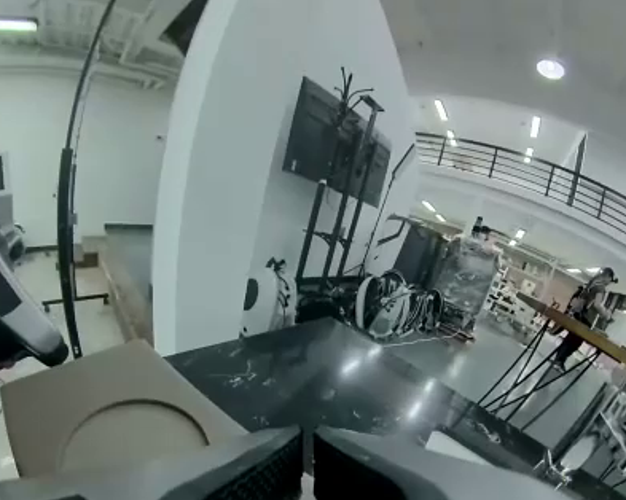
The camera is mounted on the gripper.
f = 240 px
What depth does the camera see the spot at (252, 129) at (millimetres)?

632 mm

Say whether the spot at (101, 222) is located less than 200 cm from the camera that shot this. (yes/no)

No

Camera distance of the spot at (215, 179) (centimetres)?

59.6 cm

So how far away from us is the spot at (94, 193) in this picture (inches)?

110.3 in

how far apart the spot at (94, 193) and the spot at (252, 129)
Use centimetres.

368.5 cm

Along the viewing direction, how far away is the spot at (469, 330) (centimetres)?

232.5 cm

